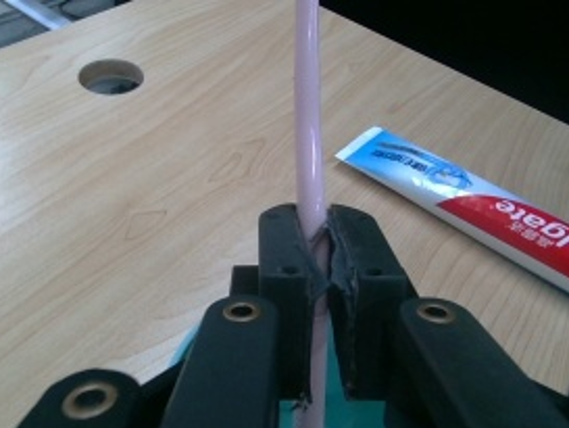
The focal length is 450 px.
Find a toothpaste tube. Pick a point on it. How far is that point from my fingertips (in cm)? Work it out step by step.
Where the fingertips would meet: at (323, 258), depth: about 11.2 cm
Toothpaste tube: at (551, 247), depth: about 27.2 cm
Ahead = object depth - fingertip depth = 27.2 - 11.2 = 16.0 cm
Right of the fingertips: about 15.2 cm
Down from the fingertips: about -0.4 cm
Straight-line distance = sqrt(ahead^2 + right^2 + down^2) = sqrt(16.0^2 + 15.2^2 + (-0.4)^2) = 22.1 cm
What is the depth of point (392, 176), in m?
0.309
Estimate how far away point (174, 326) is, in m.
0.234
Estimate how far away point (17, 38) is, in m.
1.374
